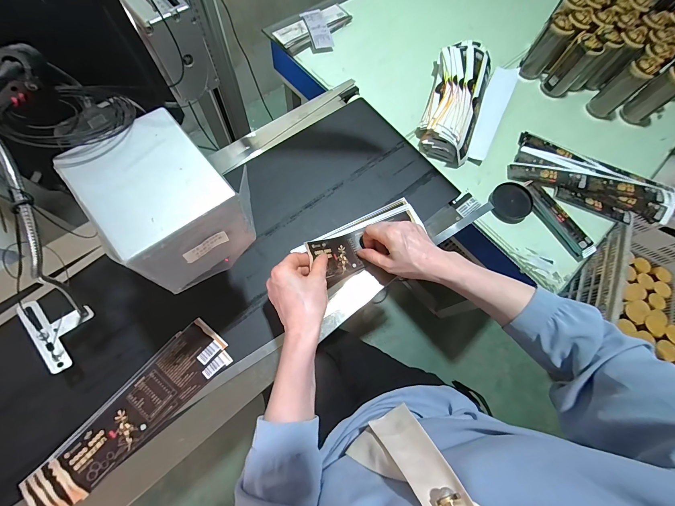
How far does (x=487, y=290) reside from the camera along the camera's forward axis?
0.403 metres

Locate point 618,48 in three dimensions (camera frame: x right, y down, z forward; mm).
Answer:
(691, -504, 713)

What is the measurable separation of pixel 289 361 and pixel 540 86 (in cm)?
96.9

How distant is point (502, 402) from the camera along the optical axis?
1.050 metres

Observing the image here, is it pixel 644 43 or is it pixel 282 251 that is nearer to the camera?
pixel 282 251

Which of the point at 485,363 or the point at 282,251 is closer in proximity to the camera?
the point at 282,251

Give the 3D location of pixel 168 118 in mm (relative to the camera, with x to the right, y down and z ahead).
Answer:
(-148, -118, 254)

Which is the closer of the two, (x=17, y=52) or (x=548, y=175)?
(x=17, y=52)

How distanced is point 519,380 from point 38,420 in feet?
4.034

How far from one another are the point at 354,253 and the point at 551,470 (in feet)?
1.126

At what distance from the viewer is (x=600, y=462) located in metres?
0.215

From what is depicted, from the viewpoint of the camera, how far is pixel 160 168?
23.7 cm

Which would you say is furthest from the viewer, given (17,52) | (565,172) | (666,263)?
(666,263)

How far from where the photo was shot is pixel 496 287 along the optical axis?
402 mm

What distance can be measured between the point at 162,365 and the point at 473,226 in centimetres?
64.9

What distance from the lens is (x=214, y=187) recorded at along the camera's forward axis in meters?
0.236

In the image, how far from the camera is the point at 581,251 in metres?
0.625

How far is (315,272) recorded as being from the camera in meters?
0.399

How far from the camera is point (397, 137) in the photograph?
0.598m

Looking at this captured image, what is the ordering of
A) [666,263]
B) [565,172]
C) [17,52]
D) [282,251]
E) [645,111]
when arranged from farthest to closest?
[666,263], [645,111], [565,172], [282,251], [17,52]

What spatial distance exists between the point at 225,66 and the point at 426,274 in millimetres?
581

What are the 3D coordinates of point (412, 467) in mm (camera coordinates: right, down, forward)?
(76, 217, 293)

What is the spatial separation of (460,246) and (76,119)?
2.411ft
